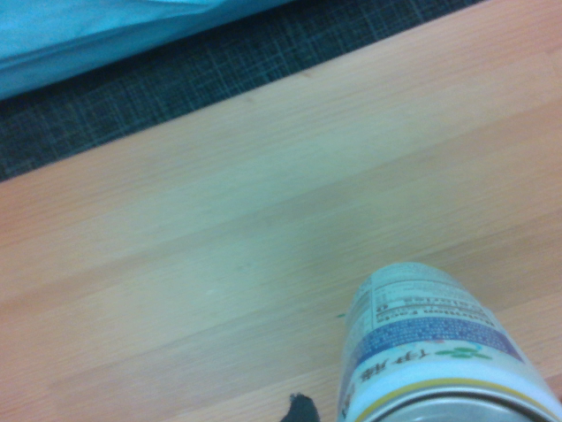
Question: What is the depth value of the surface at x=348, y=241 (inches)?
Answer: 11.8 inches

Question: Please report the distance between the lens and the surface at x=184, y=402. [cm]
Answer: 30.5 centimeters

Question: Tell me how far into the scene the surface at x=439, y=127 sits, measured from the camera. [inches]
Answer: 11.7 inches

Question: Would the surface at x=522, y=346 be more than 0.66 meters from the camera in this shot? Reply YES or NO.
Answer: NO

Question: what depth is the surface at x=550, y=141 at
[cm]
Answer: 29.4 centimeters

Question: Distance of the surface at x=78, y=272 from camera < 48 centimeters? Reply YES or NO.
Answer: YES

